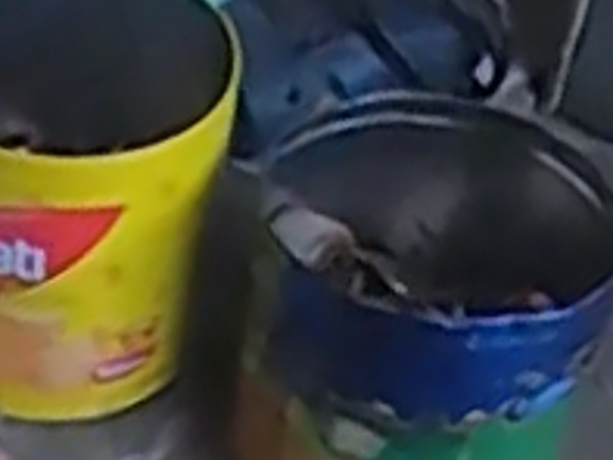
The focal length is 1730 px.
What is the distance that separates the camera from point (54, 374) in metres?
0.750

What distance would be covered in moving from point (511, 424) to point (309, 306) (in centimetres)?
9.6

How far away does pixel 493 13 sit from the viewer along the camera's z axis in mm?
921

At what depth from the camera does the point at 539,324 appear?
2.207ft

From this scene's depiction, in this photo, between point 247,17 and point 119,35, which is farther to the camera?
point 247,17

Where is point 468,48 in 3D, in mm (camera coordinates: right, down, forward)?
(89, -100, 960)

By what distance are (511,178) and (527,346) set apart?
4.27 inches

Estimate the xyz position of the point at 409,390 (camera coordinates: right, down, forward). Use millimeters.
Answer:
(40, 63, 684)

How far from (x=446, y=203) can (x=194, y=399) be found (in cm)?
15.1

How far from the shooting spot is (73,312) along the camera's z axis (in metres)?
0.723

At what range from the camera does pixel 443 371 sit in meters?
0.674

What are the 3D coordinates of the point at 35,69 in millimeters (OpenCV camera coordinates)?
(-129, -77, 818)

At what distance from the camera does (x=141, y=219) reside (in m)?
0.707

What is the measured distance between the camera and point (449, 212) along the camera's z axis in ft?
2.710

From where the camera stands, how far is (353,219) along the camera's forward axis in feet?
2.663

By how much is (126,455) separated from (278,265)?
0.130 m

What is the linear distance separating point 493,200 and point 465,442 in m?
0.122

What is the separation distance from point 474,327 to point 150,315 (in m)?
0.156

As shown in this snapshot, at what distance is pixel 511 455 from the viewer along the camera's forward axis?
0.730m
